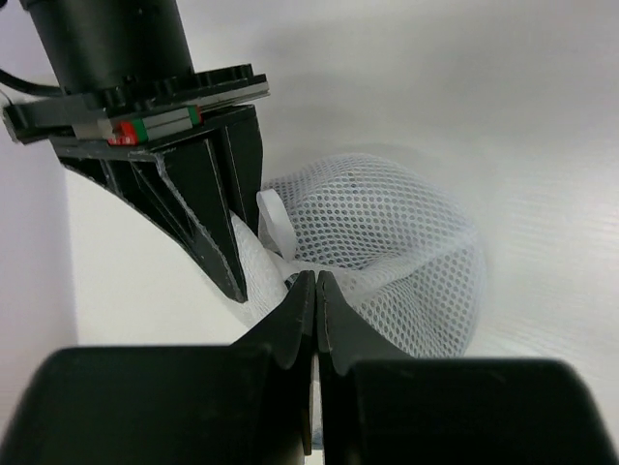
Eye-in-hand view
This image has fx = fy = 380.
**i need the depth for pixel (532, 16)
Give it in meters. Answer in a sentence.**
The depth is 0.216 m.

**Pixel (46, 316): more than 1 m from the lens or not?**
No.

**camera to pixel (575, 329) distance pls
Give it in meters. Tell me briefly.**
Estimated at 0.229 m.

**Along the viewing direction, how far away is pixel (421, 430)? Give it in meters. Tell me briefly.**
Depth: 0.030 m.

**What depth does the camera see pixel (596, 184) at? Give it in meters. Answer in a sentence.**
Pixel (596, 184) sits about 0.213 m away.

**Quick one: pixel (522, 424) or pixel (201, 242), which is farther out from the camera? Answer in a sentence.**
That would be pixel (201, 242).

**Calculate the distance from pixel (421, 430) to pixel (201, 242). Give it in meters. Tell me briefly.**
Just about 0.155 m.

